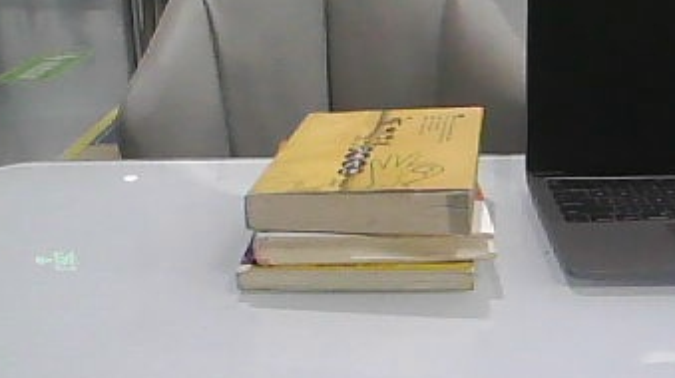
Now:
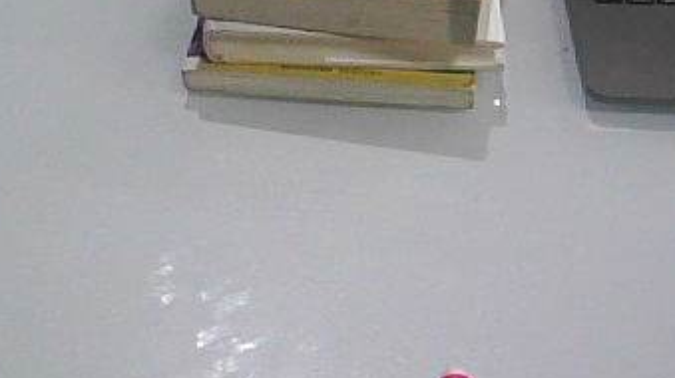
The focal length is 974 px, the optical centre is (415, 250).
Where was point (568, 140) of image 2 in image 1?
[555, 304]
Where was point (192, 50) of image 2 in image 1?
[245, 260]
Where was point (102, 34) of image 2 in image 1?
[169, 265]
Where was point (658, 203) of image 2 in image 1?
[635, 337]
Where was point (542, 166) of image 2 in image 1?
[535, 320]
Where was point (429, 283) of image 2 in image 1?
out of view
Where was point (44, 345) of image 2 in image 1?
out of view
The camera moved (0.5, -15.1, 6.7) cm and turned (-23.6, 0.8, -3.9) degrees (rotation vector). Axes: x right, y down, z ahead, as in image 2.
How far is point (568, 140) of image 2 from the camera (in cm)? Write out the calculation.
Match in image 1: (555, 304)
Lens distortion: small
With the camera's turn undone = (555, 304) rotated by (23.6, -0.8, 3.9) degrees = (560, -102)
Disparity in y = -102 − 140 = -242 px
Pixels from centre = -102 − 250 = -352 px
Depth = (focal length × move down − pixels from centre × move ahead) / disparity = (974 × (-15.1) − (-352) × 6.7) / (-242) = (-14707.4 − (-2358.4)) / (-242) = -12349 / (-242) = 51.0 cm
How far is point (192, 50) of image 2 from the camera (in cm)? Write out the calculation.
Match in image 1: (245, 260)
Lens distortion: small
With the camera's turn undone = (245, 260) rotated by (23.6, -0.8, 3.9) degrees = (229, -178)
Disparity in y = -178 − 50 = -228 px
Pixels from centre = -178 − 250 = -428 px
Depth = (focal length × move down − pixels from centre × move ahead) / disparity = (974 × (-15.1) − (-428) × 6.7) / (-228) = (-14707.4 − (-2867.6)) / (-228) = -11839.8 / (-228) = 51.9 cm
